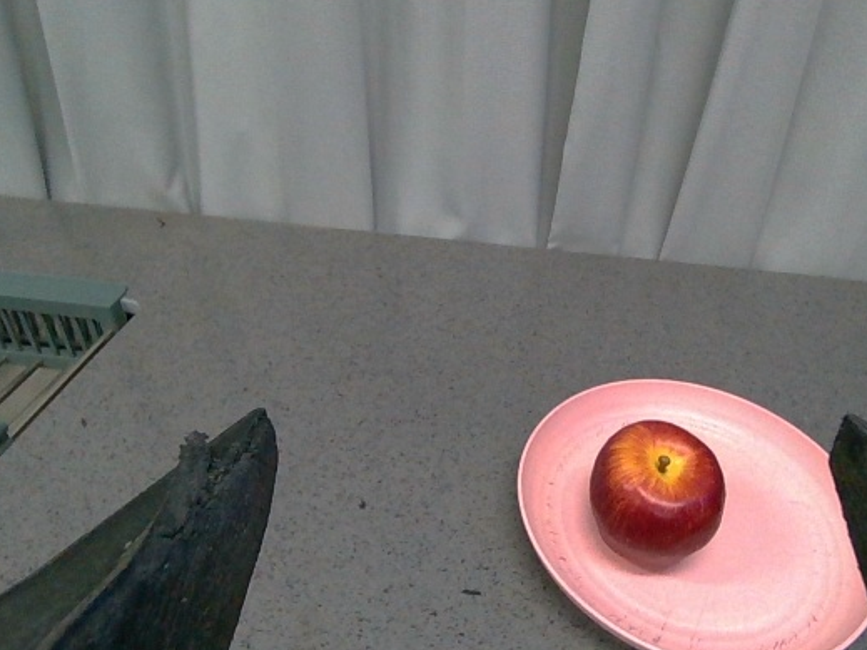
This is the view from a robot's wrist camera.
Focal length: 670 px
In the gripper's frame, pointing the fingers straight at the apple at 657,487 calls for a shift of 0.087 m to the right and 0.207 m down.
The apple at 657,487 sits 0.300 m from the gripper's fingertips.
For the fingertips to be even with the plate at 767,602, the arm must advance 0.174 m.
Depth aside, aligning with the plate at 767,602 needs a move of 0.156 m to the right and 0.276 m down.
